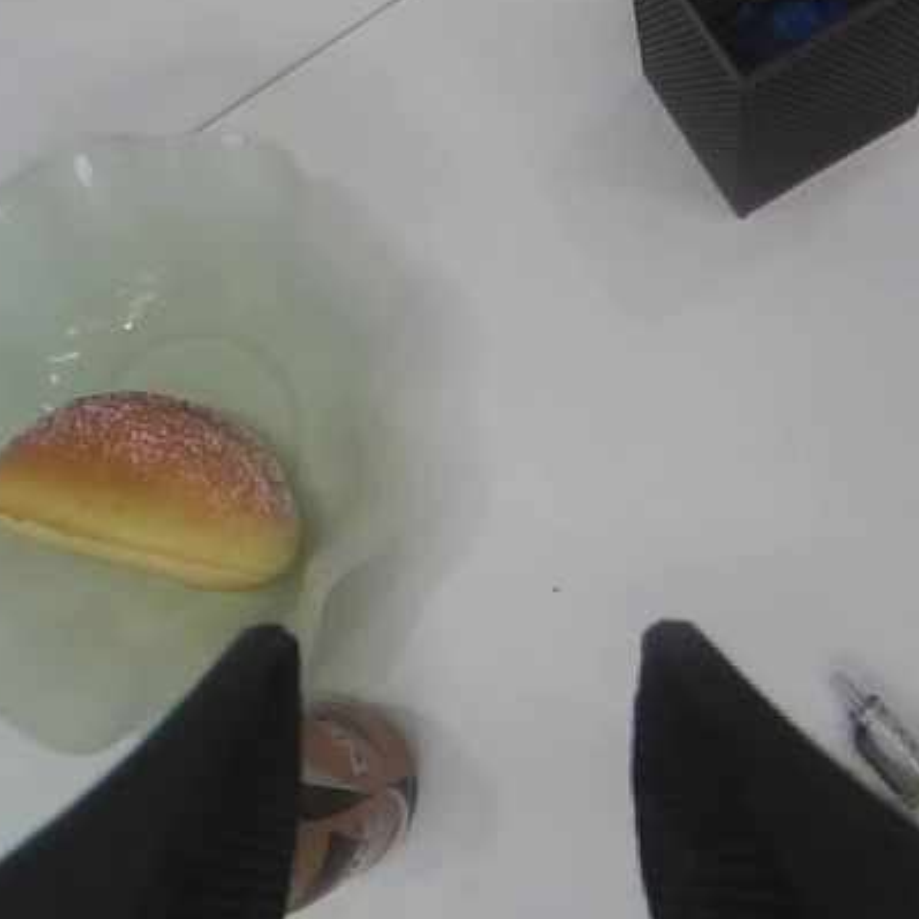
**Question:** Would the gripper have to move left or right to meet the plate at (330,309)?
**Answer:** left

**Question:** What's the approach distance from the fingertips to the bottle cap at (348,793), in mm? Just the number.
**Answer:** 164

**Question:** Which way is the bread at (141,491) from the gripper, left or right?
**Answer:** left

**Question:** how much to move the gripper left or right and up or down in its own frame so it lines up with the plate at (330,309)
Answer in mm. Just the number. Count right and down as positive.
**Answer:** -46, 44

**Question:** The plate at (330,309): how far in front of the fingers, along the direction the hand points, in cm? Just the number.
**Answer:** 30.3

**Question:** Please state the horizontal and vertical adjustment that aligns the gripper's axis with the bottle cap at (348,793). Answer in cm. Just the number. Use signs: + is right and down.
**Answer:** -3.1, 14.9

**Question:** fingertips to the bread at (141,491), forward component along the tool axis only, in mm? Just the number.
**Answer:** 240

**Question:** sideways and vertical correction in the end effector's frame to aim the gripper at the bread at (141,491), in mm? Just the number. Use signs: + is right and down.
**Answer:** -104, 89

